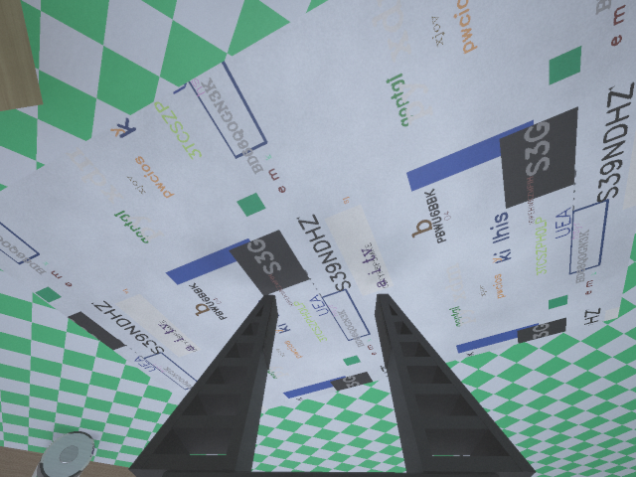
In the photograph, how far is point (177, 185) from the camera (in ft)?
0.390

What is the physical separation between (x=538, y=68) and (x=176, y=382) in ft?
0.860

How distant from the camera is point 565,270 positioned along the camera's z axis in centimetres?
14.9

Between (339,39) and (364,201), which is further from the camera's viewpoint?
(364,201)

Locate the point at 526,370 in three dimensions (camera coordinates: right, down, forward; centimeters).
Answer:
(14.9, 9.5, 19.9)

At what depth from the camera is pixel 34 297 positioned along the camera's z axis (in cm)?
15.2

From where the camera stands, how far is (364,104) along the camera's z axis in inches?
4.07

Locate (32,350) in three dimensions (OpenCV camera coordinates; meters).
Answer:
(-0.182, 0.071, 0.177)

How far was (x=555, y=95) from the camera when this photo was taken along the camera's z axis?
103 millimetres

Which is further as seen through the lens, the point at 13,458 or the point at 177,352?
the point at 13,458

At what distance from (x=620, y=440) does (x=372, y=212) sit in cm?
36.3

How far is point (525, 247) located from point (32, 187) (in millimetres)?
229

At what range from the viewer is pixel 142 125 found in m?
0.106

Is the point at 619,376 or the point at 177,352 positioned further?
the point at 619,376

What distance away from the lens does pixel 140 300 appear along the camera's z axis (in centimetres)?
15.5

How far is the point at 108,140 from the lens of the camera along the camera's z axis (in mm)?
108

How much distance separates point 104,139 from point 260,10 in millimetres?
76
